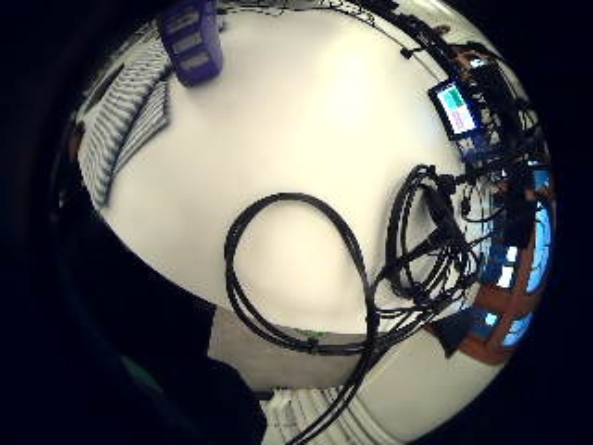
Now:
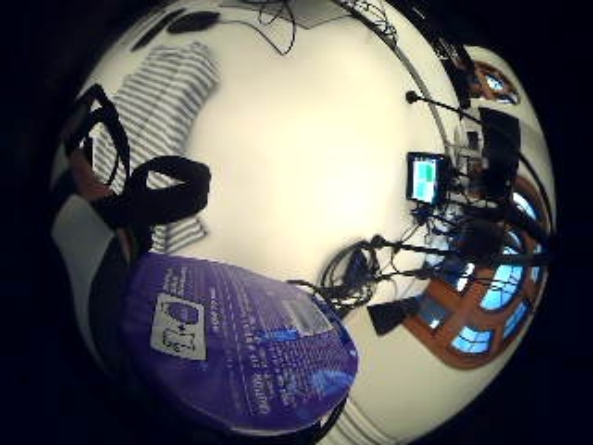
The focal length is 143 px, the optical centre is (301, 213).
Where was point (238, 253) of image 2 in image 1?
[207, 160]
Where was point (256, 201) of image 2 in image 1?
[249, 87]
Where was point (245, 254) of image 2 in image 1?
[220, 165]
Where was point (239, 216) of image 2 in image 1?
[223, 103]
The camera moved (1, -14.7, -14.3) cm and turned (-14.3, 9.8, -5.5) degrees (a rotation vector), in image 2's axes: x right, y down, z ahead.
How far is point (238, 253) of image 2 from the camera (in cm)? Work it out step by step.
Same point in image 1: (207, 160)
Lens distortion: too large to triangulate
Depth ≈ 22.1 cm
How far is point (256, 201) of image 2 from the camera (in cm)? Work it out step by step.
Same point in image 1: (249, 87)
Lens distortion: too large to triangulate
Depth ≈ 21.1 cm
